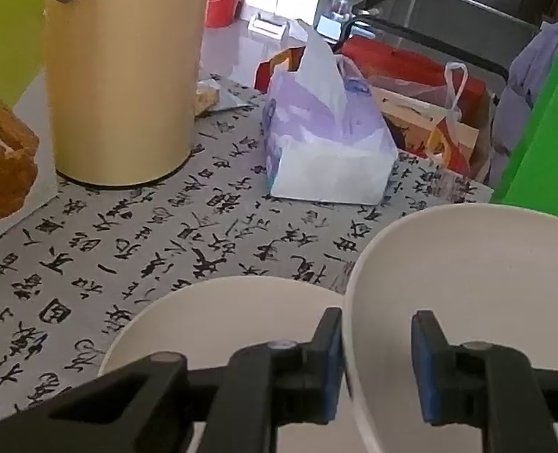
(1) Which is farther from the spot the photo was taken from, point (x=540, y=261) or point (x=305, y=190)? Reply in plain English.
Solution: Measured from the camera, the farther of point (x=540, y=261) and point (x=305, y=190) is point (x=305, y=190).
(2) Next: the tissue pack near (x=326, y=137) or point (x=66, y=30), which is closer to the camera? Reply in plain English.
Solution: Of point (x=66, y=30) and the tissue pack near (x=326, y=137), the one nearer the lens is point (x=66, y=30).
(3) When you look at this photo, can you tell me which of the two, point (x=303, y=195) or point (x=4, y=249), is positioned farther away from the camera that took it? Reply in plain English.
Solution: Between point (x=303, y=195) and point (x=4, y=249), the greater distance from the camera belongs to point (x=303, y=195).
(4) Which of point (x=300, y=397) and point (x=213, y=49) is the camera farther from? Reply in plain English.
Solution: Checking point (x=300, y=397) against point (x=213, y=49), the farther from the camera turns out to be point (x=213, y=49).
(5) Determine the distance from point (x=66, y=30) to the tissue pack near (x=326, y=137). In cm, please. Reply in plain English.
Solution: The direct distance between point (x=66, y=30) and the tissue pack near (x=326, y=137) works out to 23.7 cm.
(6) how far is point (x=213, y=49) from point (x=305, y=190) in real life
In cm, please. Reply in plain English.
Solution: Between point (x=305, y=190) and point (x=213, y=49), the distance is 231.1 cm.
